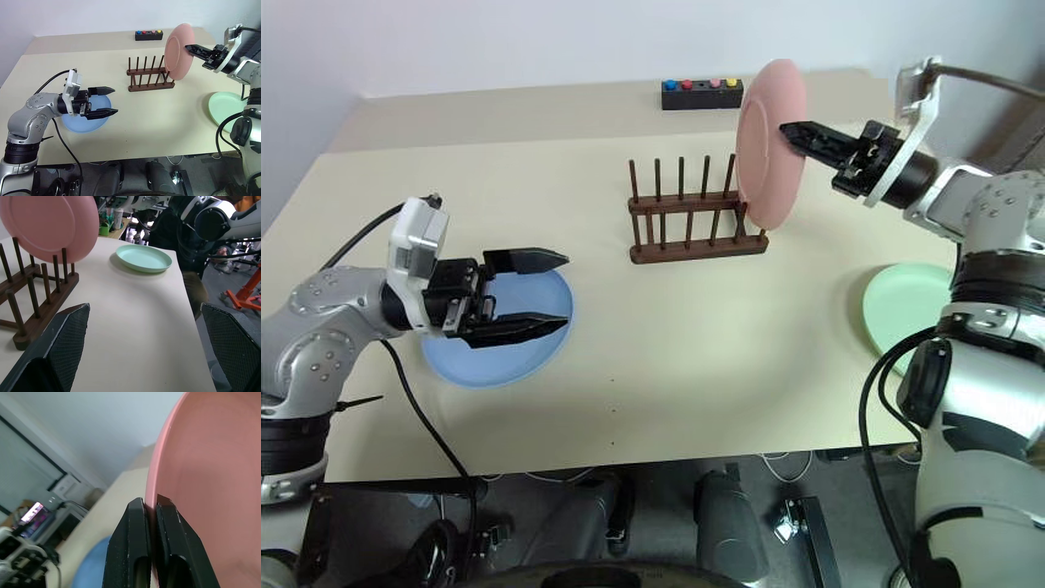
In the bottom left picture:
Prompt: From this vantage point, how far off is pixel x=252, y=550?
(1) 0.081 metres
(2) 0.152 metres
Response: 2

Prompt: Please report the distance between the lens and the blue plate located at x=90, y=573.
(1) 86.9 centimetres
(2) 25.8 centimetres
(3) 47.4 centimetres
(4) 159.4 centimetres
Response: 3

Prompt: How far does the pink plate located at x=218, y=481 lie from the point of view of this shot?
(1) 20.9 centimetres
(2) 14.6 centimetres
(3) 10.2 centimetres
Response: 2

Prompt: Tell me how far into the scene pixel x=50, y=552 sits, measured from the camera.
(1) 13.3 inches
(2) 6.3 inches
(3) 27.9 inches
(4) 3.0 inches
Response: 1

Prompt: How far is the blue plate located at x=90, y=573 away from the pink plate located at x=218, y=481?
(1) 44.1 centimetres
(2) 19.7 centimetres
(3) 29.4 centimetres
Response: 1

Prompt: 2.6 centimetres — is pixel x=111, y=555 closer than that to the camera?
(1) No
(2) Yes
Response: 1

